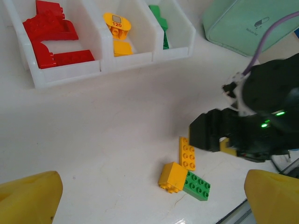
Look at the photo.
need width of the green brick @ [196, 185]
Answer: 3.5 cm.
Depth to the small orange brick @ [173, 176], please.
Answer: 30.5 cm.
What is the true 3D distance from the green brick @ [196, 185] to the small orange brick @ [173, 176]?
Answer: 5.9 cm.
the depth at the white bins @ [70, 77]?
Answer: 29.1 cm.
